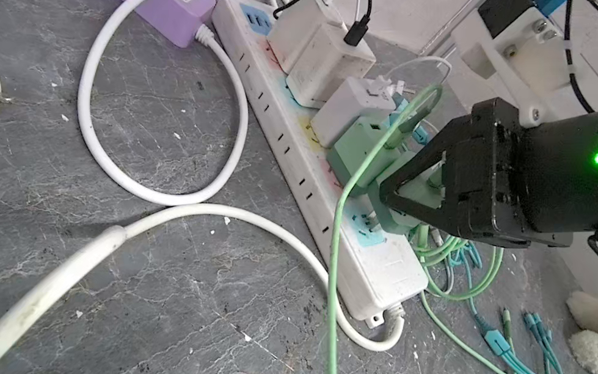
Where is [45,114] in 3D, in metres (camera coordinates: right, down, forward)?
(-0.149, -0.039, 0.242)

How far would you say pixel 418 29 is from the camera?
0.800 metres

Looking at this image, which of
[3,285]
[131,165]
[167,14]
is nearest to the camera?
[3,285]

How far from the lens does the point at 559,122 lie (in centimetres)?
22.0

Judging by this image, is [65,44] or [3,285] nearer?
[3,285]

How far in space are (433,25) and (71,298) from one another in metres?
0.799

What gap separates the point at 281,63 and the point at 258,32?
1.56 inches

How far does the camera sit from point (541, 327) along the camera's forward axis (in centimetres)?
46.2

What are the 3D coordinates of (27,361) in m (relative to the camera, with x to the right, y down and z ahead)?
(-0.118, 0.071, 0.168)

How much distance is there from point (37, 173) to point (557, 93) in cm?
29.1

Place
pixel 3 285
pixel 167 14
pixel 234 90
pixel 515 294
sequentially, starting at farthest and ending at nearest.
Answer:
pixel 515 294 → pixel 234 90 → pixel 167 14 → pixel 3 285

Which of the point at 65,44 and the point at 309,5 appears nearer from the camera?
the point at 65,44

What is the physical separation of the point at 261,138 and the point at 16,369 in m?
0.239

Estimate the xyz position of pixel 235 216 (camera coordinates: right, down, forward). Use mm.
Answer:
(-44, 20, 283)

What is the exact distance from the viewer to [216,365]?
218 millimetres

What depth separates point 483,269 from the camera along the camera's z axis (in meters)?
0.479

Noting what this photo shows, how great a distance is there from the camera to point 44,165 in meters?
0.224

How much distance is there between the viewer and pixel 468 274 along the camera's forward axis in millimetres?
422

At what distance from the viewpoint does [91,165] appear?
0.242 meters

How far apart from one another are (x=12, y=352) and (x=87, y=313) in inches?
1.33

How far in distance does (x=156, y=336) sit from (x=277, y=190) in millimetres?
154

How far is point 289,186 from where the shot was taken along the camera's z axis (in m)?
0.341

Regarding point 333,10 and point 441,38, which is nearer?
point 333,10
